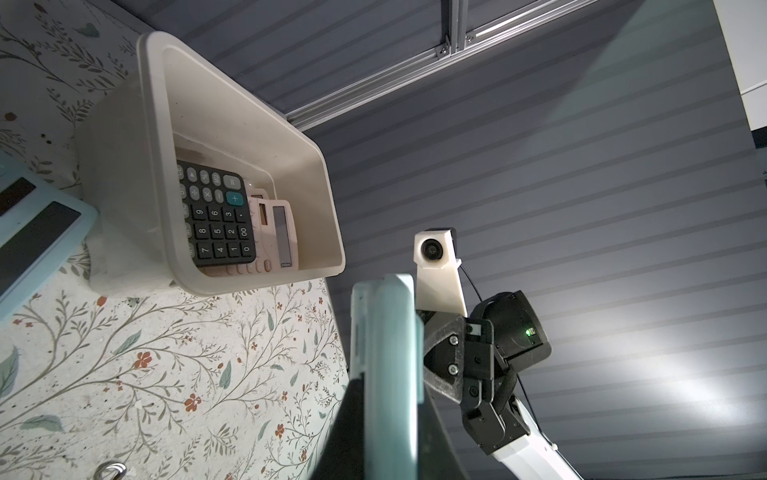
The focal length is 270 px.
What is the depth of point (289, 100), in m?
0.670
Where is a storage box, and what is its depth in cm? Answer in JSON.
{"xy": [179, 111], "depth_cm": 30.2}
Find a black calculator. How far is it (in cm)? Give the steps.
Location: (211, 189)
Endpoints: (209, 167), (224, 265)
Span in pixels = √((224 - 209)² + (265 - 167)²) = 99 px
True span ≈ 11.7 cm
Depth = focal length × true span / span in pixels = 270 × 11.7 / 99 = 31.9 cm
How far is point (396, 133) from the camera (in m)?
0.684
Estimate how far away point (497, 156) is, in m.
0.627
